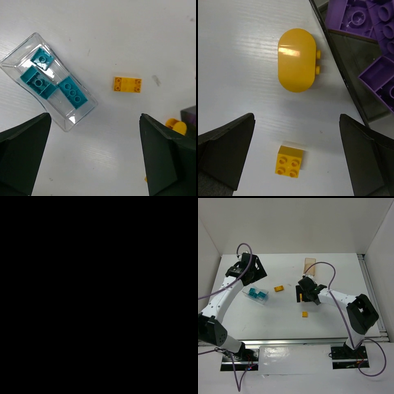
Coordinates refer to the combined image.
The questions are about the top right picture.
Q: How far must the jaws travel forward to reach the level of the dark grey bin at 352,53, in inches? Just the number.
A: 2.9
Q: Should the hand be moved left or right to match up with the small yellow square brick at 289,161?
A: left
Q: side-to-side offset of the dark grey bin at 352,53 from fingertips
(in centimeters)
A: right: 6.3
